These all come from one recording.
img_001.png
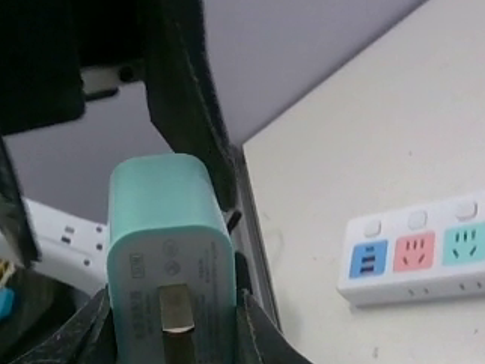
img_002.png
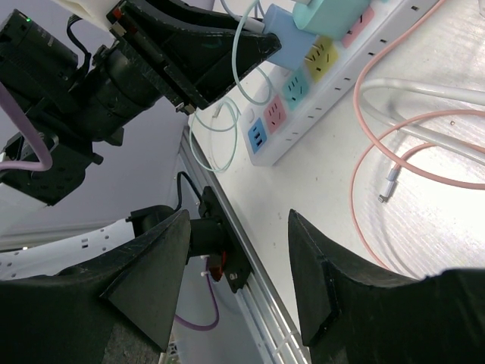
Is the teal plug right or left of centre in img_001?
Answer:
Left
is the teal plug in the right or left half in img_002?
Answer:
Right
